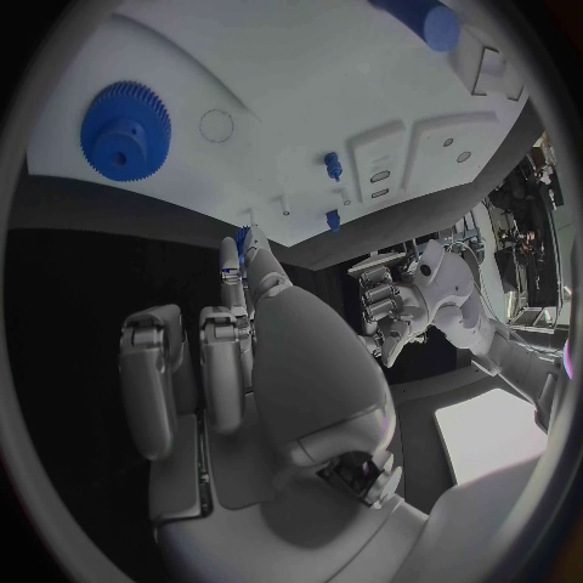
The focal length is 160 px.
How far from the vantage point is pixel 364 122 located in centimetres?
9.3

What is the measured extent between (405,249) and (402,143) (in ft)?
5.652

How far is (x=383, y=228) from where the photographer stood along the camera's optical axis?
1.178ft

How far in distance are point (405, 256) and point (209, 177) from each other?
185.3 centimetres

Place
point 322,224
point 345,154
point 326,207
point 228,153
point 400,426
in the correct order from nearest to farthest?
1. point 228,153
2. point 345,154
3. point 326,207
4. point 322,224
5. point 400,426

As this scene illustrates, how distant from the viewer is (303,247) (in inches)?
15.07

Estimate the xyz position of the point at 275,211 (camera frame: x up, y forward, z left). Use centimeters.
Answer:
(8.4, 20.5, 1.6)

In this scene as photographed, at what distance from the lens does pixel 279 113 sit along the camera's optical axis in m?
0.082

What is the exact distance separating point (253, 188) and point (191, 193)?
2.42 inches

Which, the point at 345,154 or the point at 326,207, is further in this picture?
the point at 326,207

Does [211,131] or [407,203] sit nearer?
[211,131]

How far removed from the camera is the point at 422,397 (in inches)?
73.76

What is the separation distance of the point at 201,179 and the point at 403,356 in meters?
3.471

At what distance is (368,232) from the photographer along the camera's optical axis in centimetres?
37.1

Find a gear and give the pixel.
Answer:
[125,129]

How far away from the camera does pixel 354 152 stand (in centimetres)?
12.0

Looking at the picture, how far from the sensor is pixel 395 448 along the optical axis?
4.246 ft

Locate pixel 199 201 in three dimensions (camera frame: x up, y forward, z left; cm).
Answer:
(7.5, 14.4, 8.9)
